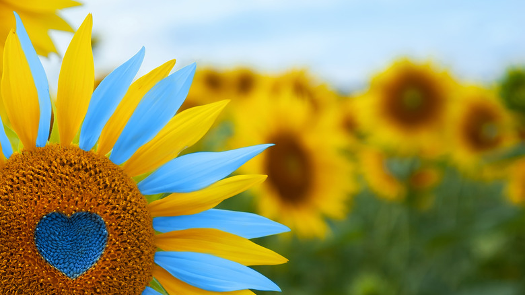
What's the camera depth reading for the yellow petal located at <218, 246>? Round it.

42 centimetres

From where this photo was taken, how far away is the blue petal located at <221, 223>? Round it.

41 centimetres

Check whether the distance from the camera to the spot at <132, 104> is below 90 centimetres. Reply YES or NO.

YES

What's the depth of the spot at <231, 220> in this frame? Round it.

40 centimetres

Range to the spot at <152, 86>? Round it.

40 centimetres

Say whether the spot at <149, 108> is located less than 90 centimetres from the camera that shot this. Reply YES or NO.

YES

